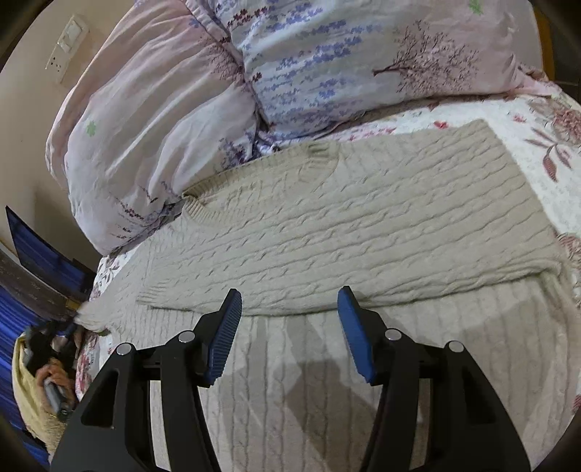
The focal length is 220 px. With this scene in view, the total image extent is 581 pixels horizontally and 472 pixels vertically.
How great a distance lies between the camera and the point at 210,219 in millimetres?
264

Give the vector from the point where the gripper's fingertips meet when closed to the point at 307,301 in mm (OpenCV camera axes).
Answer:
(11, 9, 20)

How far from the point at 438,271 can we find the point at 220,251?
0.196 meters

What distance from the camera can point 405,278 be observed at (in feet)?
0.406

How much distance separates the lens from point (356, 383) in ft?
0.339

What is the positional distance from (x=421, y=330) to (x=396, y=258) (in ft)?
0.163

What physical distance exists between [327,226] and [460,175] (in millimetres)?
120

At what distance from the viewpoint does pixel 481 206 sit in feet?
0.378

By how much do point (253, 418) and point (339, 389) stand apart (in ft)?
0.212

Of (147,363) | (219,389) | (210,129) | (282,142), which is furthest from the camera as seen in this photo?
(282,142)

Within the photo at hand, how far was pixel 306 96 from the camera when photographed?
0.220 meters

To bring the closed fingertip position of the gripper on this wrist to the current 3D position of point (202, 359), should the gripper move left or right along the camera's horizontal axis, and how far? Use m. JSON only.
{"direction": "left", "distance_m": 0.033}

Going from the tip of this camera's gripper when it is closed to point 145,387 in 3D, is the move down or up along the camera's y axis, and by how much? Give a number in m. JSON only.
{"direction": "down", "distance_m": 0.019}

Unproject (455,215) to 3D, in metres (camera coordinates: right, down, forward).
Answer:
(0.115, -0.014, 0.126)

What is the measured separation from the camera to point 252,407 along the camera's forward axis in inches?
4.69

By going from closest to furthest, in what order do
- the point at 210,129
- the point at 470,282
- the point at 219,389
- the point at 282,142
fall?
the point at 470,282, the point at 219,389, the point at 210,129, the point at 282,142

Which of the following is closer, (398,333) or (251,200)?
(398,333)

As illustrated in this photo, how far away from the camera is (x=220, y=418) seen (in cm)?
12.1

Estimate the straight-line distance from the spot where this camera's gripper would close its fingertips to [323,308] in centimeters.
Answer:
2.6

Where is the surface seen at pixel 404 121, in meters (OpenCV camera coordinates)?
(0.130, -0.131, 0.209)

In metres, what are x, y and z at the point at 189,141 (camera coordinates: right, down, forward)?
(-0.126, -0.119, 0.245)

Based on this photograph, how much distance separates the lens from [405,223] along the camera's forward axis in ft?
0.469

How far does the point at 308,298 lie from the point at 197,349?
0.092 meters

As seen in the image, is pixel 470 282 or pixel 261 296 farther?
pixel 261 296

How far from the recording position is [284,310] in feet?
0.504

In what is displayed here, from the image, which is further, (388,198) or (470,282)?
(388,198)

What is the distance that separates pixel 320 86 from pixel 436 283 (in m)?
0.225
